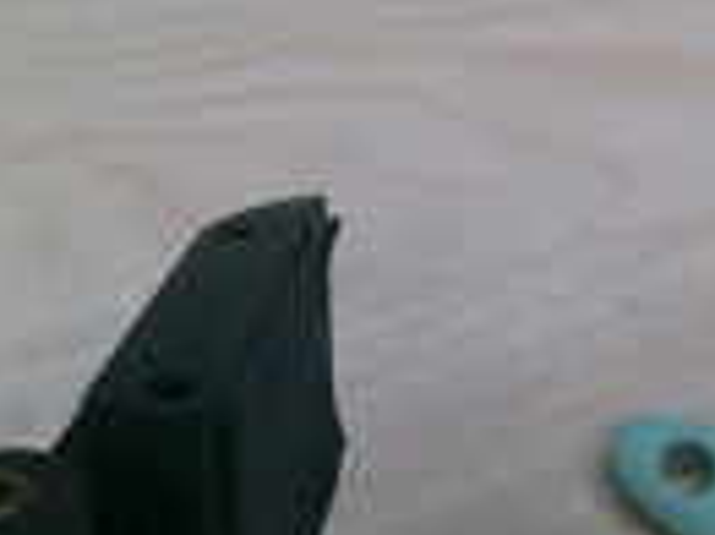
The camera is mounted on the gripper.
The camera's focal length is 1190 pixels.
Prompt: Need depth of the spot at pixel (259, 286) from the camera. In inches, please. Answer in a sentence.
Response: Seen from the camera, the spot at pixel (259, 286) lies at a depth of 3.6 inches.

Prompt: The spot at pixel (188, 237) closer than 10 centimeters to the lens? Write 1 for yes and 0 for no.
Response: 0

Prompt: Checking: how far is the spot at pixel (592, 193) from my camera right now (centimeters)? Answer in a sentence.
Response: The estimated depth of the spot at pixel (592, 193) from the camera is 15.6 centimeters.

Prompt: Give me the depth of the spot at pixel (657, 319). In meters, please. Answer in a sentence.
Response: The spot at pixel (657, 319) sits 0.148 meters from the camera.

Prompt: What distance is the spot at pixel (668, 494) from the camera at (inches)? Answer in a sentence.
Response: The spot at pixel (668, 494) sits 5.1 inches from the camera.

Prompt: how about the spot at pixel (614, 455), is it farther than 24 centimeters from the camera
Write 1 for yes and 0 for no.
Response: 0

